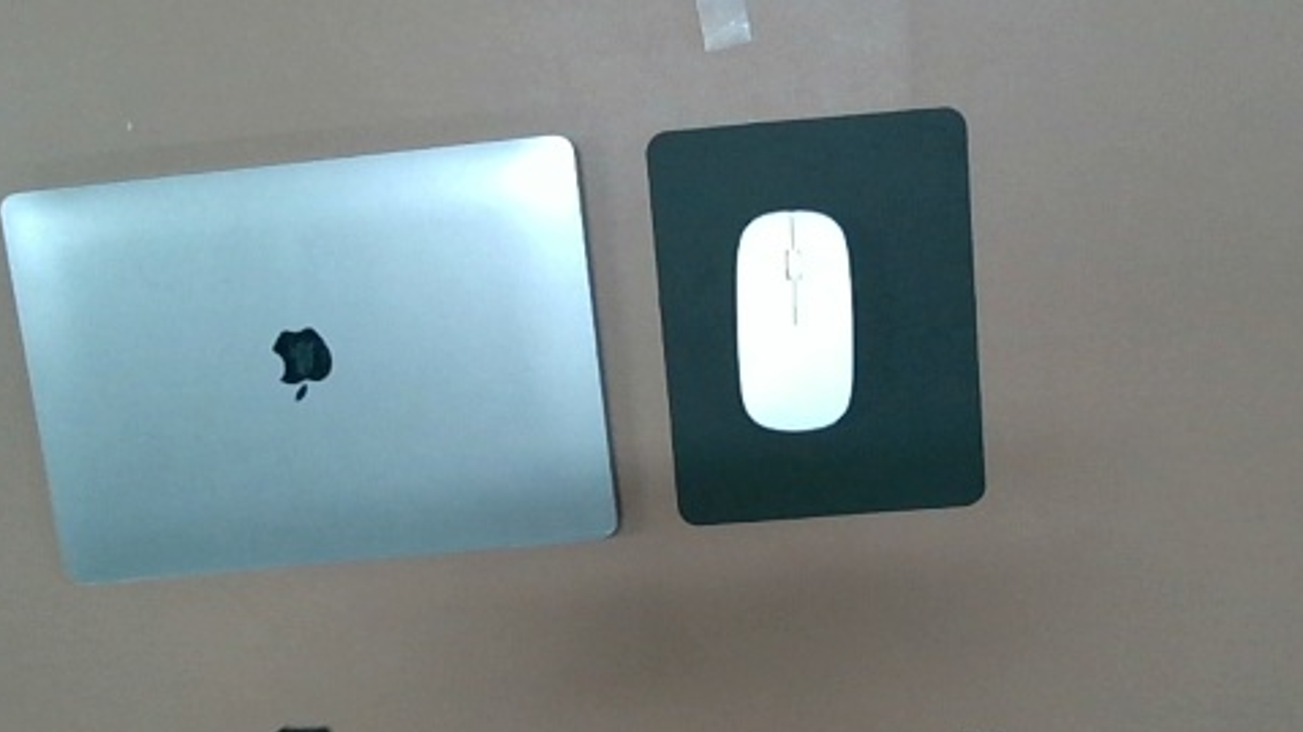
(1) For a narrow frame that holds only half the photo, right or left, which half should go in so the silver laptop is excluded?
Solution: right
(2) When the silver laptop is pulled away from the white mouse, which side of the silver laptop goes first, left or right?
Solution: left
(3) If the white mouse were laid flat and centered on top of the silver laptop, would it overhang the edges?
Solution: no
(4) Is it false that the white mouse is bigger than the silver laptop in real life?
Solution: yes
